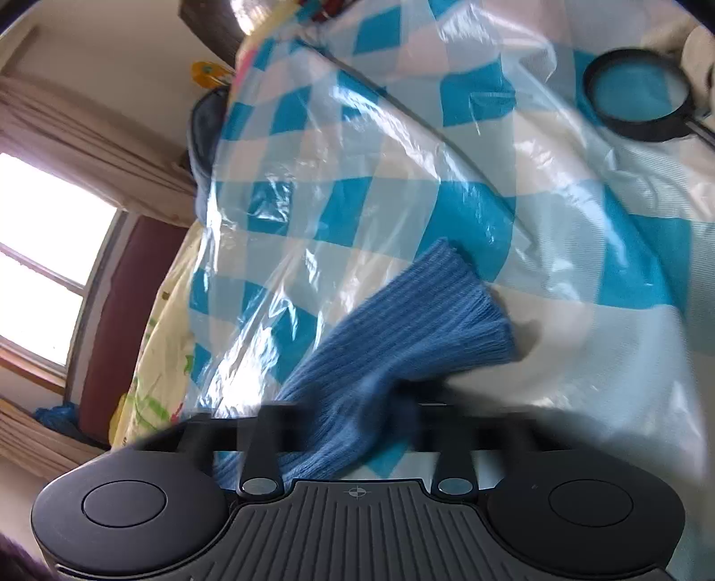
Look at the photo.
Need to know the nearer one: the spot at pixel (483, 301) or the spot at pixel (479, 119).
In the depth comparison of the spot at pixel (483, 301) and the spot at pixel (479, 119), the closer one is the spot at pixel (483, 301).
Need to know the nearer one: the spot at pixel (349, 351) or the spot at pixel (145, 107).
In the depth comparison of the spot at pixel (349, 351) and the spot at pixel (145, 107), the closer one is the spot at pixel (349, 351).
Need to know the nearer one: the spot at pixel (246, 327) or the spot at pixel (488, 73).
In the depth comparison of the spot at pixel (246, 327) and the spot at pixel (488, 73), the closer one is the spot at pixel (488, 73).
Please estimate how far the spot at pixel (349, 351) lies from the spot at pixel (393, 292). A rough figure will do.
The spot at pixel (349, 351) and the spot at pixel (393, 292) are 3 cm apart.
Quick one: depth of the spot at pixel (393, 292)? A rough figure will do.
The distance between the lens and the spot at pixel (393, 292) is 14 cm.
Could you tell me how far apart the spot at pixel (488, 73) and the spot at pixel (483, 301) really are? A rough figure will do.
Straight-line distance, the spot at pixel (488, 73) to the spot at pixel (483, 301): 15 cm.
